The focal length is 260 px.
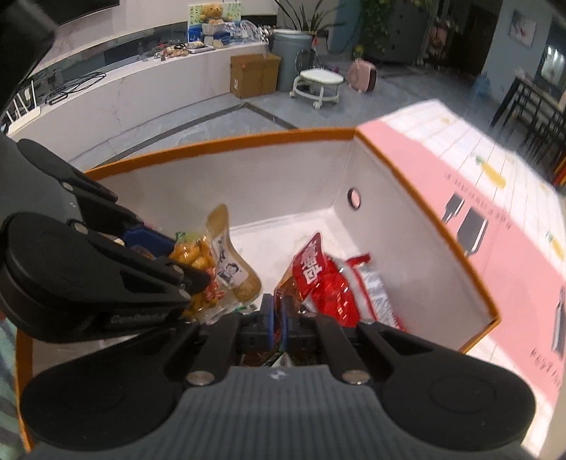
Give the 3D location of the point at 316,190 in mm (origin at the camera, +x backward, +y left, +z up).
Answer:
(-283, -40, 53)

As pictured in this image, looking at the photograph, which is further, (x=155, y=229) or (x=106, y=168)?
(x=155, y=229)

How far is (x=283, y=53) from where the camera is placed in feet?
4.239

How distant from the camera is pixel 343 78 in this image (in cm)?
131.5

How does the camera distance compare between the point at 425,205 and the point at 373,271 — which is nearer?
the point at 425,205

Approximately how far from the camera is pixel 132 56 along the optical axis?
111.2 centimetres

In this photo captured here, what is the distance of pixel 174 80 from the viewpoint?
3.702 ft

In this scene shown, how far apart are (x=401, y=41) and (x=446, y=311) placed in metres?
3.353

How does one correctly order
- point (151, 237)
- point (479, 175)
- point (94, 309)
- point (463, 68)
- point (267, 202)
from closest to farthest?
point (94, 309)
point (151, 237)
point (267, 202)
point (479, 175)
point (463, 68)

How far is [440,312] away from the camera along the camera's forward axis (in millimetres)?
173

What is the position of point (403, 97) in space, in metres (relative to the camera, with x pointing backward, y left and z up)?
(-1.785, -1.015, 1.169)

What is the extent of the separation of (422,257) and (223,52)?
60.08 inches

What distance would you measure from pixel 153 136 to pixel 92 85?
456mm

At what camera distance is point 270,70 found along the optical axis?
1329 millimetres

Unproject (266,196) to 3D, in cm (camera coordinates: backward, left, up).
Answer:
(-26.5, 1.3, 4.3)

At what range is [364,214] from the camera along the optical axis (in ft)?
0.839

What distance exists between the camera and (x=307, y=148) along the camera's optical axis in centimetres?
23.2

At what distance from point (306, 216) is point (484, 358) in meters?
0.276

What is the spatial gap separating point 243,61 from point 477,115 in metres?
2.560

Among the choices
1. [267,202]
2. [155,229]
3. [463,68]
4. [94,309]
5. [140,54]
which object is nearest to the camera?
[94,309]

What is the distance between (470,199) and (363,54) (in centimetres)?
275.4

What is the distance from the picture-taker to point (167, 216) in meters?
0.235

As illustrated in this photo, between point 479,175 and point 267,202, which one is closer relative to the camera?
point 267,202
